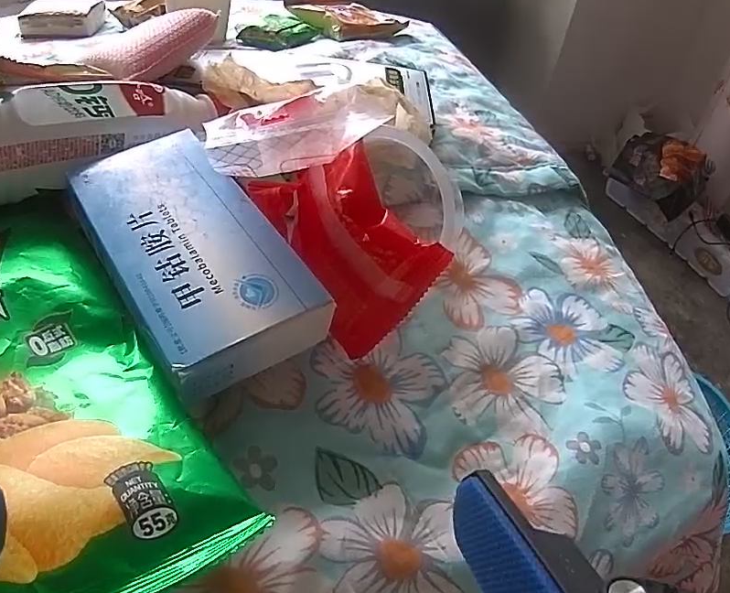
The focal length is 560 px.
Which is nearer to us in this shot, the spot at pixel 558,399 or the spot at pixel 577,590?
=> the spot at pixel 577,590
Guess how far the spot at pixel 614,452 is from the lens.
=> 25.0 centimetres
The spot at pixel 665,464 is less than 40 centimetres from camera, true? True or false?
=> true
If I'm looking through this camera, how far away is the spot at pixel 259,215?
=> 24.4 centimetres
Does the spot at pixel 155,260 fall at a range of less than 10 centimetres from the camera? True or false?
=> false
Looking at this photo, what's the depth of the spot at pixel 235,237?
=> 23.2 centimetres
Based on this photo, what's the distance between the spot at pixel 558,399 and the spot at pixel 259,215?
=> 17.1 centimetres
